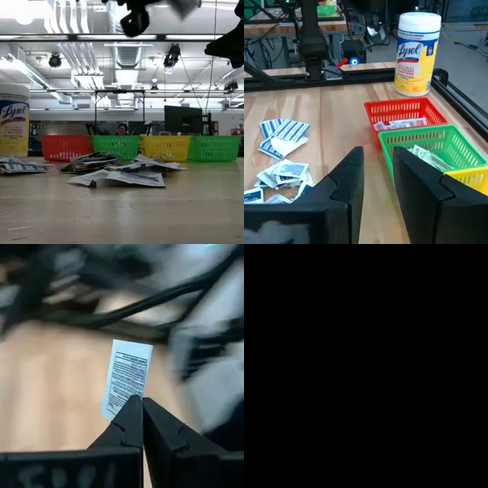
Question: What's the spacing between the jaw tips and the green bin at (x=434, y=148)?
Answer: 35.8 cm

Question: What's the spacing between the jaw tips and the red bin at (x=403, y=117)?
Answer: 42.8 cm

